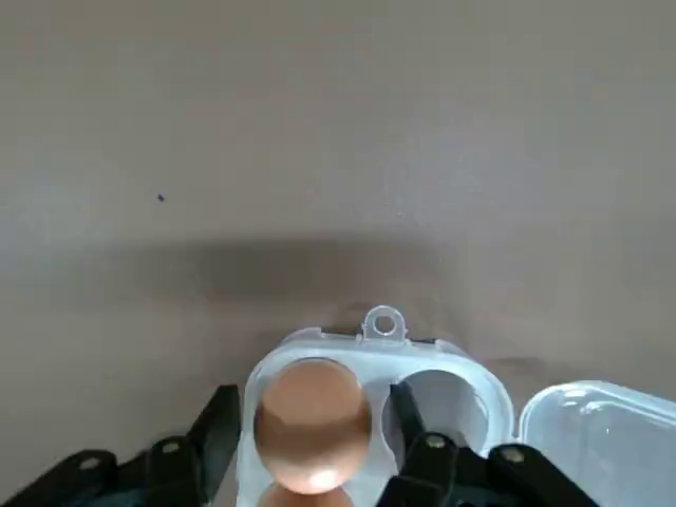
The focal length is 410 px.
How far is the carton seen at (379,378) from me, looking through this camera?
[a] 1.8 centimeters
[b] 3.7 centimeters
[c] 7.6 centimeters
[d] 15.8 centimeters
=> [d]
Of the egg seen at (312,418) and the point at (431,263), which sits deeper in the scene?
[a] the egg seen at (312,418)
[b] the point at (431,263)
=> [b]
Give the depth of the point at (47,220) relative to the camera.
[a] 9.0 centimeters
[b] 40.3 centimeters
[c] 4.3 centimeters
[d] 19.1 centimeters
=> [d]
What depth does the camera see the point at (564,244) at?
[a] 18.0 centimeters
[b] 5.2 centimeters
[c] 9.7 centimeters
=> [a]
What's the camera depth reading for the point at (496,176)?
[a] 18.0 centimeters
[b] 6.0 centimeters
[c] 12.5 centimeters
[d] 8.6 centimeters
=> [a]
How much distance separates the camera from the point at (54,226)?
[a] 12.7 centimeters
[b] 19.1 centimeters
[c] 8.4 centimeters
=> [b]
